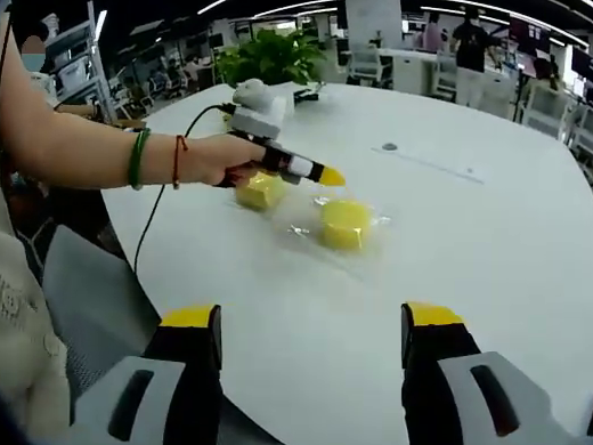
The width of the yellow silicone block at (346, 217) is 6.8 cm.
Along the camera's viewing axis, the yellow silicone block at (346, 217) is 35.4 cm out.
